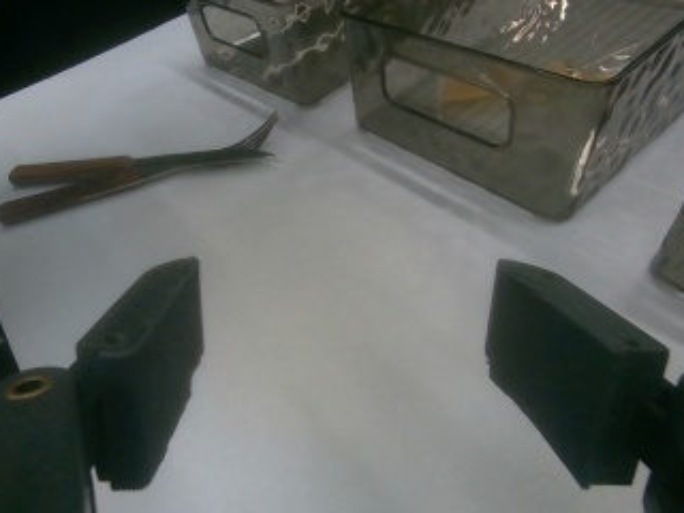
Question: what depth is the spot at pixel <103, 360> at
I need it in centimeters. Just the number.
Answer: 6.3

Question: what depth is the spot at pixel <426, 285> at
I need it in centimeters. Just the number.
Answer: 22.7

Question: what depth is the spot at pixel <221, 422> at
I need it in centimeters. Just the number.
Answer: 19.2

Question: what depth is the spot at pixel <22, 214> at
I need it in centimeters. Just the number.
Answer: 29.7

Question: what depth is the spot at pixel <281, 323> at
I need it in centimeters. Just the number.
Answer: 22.1

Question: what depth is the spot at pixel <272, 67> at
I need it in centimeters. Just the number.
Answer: 33.7

